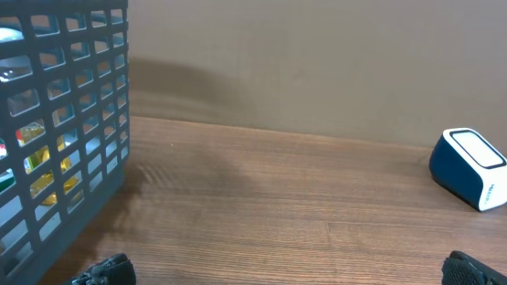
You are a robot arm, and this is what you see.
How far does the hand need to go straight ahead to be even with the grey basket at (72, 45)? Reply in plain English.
Counting only the direction the gripper points, the grey basket at (72, 45) is ahead of the jaw tips by 19.0 centimetres.

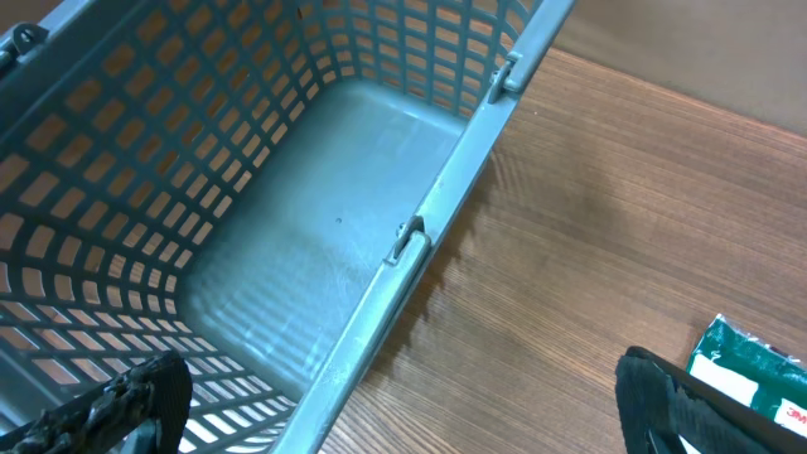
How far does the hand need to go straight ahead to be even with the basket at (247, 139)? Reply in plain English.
Counting only the direction the gripper points, the basket at (247, 139) is ahead of the jaw tips by 36.7 centimetres.

